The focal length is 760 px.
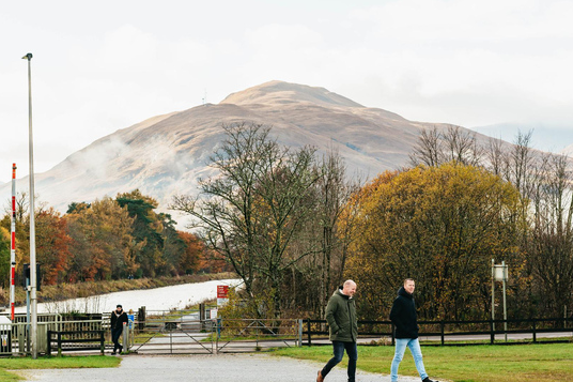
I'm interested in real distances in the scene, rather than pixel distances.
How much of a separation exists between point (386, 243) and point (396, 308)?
3100 centimetres

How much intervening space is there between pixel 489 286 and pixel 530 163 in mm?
28622

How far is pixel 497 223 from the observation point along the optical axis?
46685 mm

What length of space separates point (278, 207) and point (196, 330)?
30.2 ft

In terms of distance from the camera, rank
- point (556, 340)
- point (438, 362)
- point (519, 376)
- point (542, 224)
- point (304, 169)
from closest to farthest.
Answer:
point (519, 376) < point (438, 362) < point (556, 340) < point (304, 169) < point (542, 224)

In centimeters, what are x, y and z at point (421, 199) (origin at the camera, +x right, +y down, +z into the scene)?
(816, 53, 4652)

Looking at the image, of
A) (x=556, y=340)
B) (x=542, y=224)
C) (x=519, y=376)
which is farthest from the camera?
(x=542, y=224)

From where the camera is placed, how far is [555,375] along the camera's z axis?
62.5 feet

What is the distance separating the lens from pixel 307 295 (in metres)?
47.7

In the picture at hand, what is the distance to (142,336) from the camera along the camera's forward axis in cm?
3336

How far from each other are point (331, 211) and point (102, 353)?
87.0 feet

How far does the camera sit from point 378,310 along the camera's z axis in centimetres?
4582

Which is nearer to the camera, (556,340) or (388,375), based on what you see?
(388,375)

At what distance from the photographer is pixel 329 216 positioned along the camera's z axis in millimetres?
49632

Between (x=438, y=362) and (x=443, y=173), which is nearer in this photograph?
(x=438, y=362)

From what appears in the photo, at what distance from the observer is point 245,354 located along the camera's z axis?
2774cm

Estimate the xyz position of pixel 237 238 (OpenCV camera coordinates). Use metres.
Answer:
(-2.67, 2.58, 41.83)

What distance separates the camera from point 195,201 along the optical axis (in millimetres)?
41080

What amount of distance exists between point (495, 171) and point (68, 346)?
151 ft

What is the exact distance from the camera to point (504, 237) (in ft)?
154

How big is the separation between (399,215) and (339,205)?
7.59 metres

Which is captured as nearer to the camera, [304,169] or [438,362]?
[438,362]

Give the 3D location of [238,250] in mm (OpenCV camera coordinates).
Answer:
(-2647, 3331, 42368)
